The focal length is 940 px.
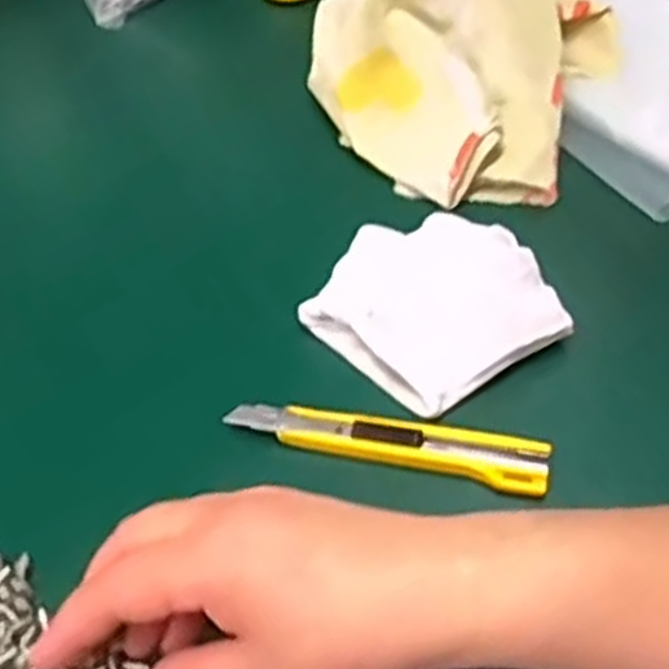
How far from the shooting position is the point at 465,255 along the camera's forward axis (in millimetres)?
453

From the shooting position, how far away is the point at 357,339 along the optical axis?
429mm

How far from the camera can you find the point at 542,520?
306 mm

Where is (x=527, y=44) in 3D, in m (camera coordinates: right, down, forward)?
(0.109, -0.163, 0.518)

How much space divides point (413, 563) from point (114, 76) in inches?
19.17

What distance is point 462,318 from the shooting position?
0.432 metres

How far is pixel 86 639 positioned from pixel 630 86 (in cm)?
40.0

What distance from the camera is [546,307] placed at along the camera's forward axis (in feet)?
1.411

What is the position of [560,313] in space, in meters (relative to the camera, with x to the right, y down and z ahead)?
(0.105, -0.010, 0.426)

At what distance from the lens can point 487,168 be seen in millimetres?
499

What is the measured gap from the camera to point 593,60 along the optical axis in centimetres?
54.3

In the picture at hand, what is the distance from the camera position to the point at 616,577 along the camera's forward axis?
0.957ft

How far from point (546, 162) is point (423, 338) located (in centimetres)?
14.0

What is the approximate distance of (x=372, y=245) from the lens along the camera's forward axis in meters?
0.473

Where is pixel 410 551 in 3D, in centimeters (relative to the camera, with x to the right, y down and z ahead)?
(2.5, 6.8, 29.7)
